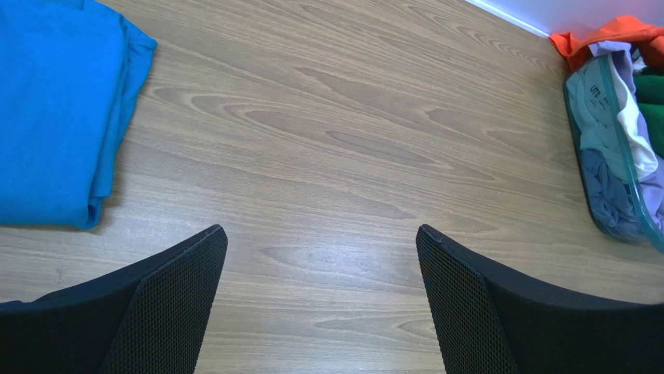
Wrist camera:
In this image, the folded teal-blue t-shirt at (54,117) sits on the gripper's left.
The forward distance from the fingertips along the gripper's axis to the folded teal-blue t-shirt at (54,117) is 139 mm.
